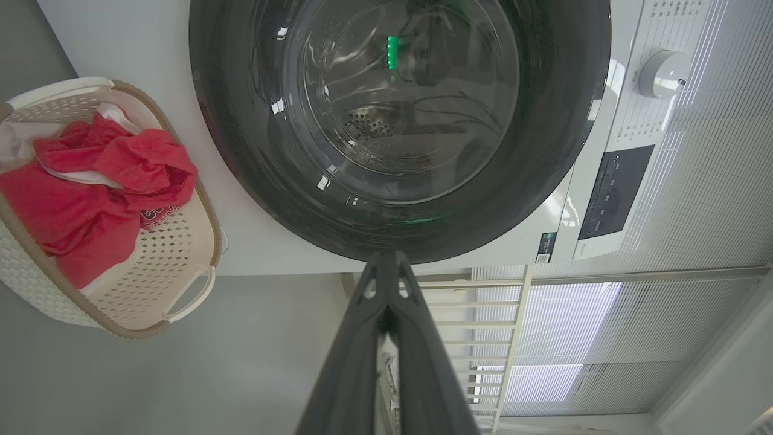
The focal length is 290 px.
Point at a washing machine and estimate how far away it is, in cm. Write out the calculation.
Pixel: (438, 127)
Edge pixels: (212, 137), (663, 137)
Span in pixels = 663 − 212 = 451 px
True span ≈ 64.4 cm
Distance = focal length × true span / span in pixels = 290 × 64.4 / 451 = 41.4 cm
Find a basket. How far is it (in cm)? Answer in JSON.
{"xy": [130, 298], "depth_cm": 42.3}
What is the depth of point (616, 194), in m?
0.47
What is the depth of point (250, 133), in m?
0.39
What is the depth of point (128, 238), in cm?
39.6
